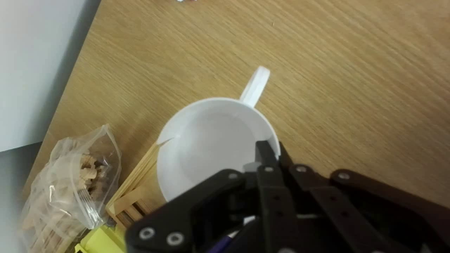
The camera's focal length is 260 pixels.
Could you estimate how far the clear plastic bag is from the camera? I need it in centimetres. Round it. About 34 cm
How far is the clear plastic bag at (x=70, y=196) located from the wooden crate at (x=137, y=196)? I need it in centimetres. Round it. About 9 cm
